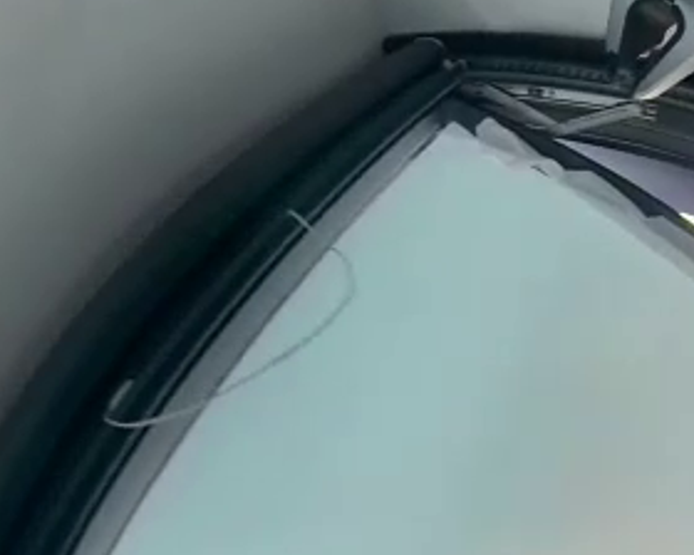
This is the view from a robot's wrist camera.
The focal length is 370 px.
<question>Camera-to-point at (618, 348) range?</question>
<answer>358 mm</answer>
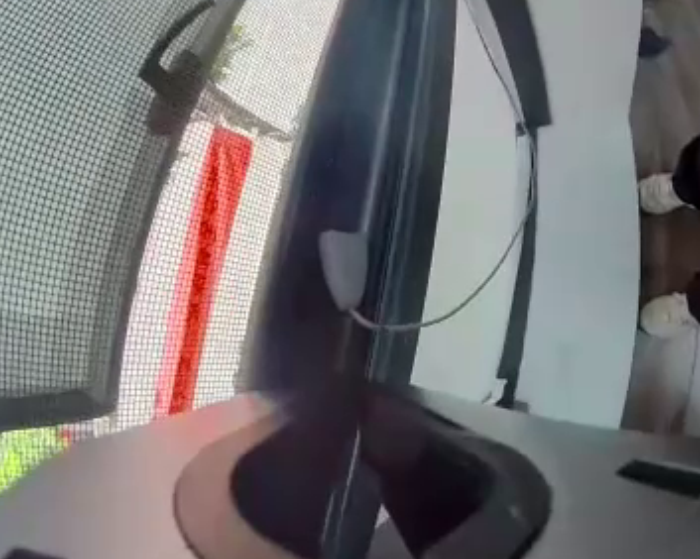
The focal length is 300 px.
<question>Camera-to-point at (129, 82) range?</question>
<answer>257 mm</answer>
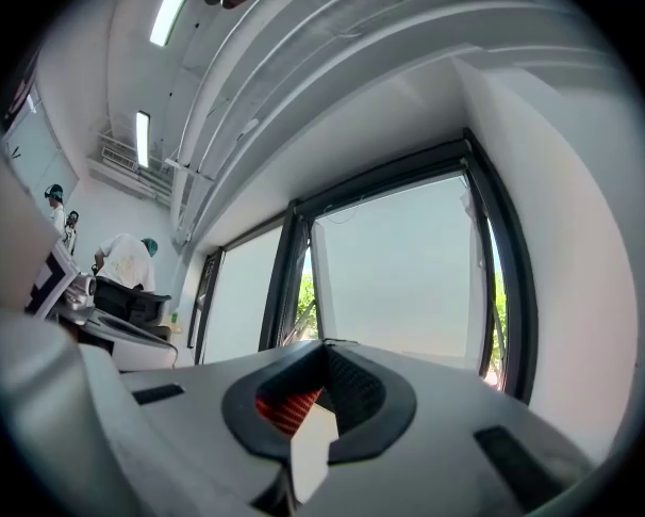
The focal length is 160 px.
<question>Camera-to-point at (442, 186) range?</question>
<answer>510 mm</answer>
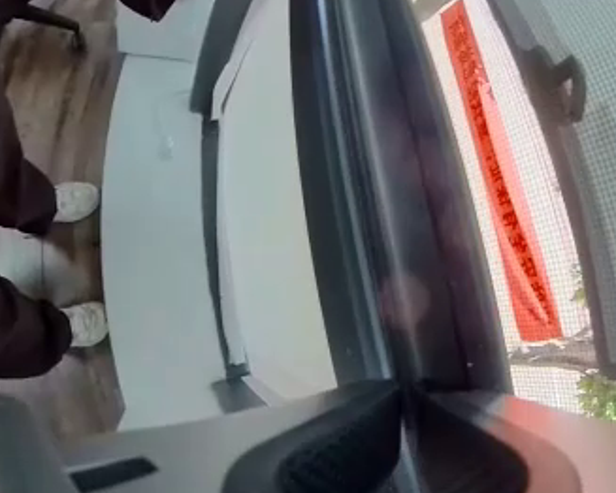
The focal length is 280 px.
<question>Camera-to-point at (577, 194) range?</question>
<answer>239 mm</answer>
